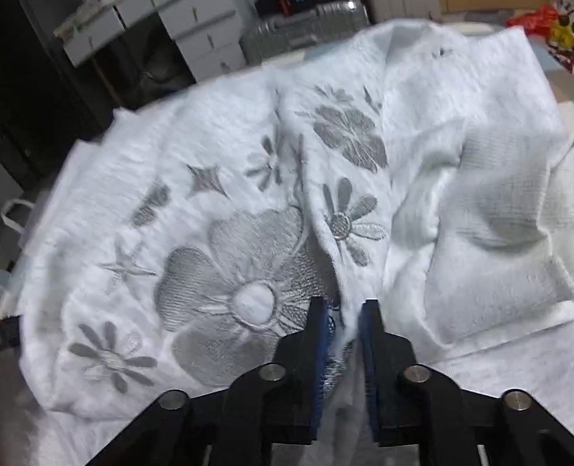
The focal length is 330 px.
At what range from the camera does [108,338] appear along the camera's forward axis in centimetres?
15.7

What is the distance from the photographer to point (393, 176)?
0.164 meters

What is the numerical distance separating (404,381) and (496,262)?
0.229ft

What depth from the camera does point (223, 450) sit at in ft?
0.173

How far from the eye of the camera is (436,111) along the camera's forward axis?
176mm

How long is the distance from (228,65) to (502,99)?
1339 millimetres

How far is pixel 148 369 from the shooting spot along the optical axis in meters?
0.150

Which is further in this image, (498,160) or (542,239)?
(498,160)

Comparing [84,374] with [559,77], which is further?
[559,77]

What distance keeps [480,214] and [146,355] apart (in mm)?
174

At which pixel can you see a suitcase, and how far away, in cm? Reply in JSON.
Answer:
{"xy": [304, 18], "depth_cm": 89.6}

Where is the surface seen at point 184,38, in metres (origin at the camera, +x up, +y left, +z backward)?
(0.811, 0.473, -1.174)

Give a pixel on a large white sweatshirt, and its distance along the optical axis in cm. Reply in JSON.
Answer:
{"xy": [239, 227], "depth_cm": 17.9}

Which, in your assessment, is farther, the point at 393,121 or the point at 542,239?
the point at 393,121

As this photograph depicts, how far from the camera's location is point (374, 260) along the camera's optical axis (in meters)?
0.133

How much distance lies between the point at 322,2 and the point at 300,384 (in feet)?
3.628

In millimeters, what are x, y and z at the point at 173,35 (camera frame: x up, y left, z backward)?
(824, 526, -1162)

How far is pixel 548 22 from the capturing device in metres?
0.830

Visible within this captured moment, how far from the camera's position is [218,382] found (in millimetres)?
141
